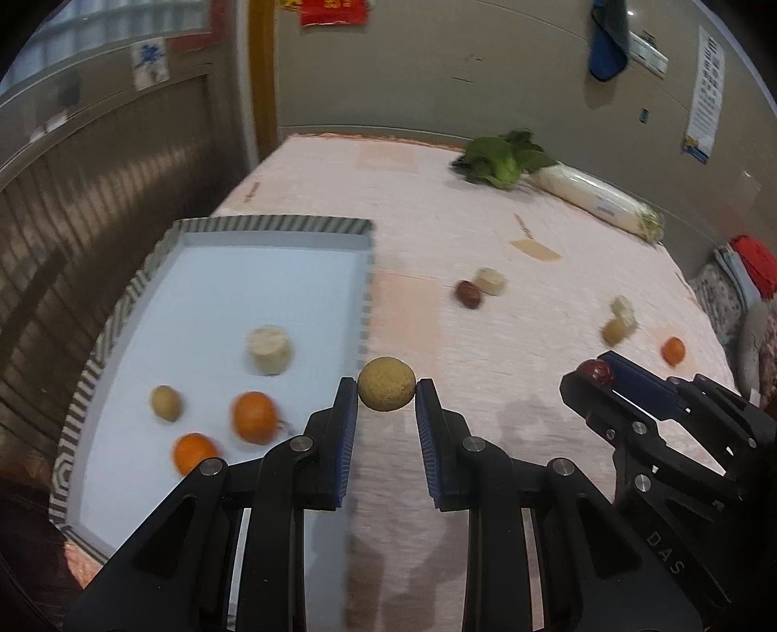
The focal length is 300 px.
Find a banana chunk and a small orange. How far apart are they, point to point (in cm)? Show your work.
Banana chunk: pixel (268, 343), depth ≈ 19.8 cm
Small orange: pixel (255, 417), depth ≈ 15.7 cm
Offset in the image plane ≈ 4.1 cm
Depth offset = 19.8 - 15.7 = 4.1 cm
Distance = sqrt(offset in the image plane^2 + depth offset^2) = sqrt(4.1^2 + 4.1^2) = 5.8 cm
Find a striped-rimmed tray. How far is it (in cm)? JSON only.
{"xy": [222, 277], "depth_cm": 26.1}
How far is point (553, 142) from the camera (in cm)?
61.8
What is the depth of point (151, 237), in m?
0.37
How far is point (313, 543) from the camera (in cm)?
13.7
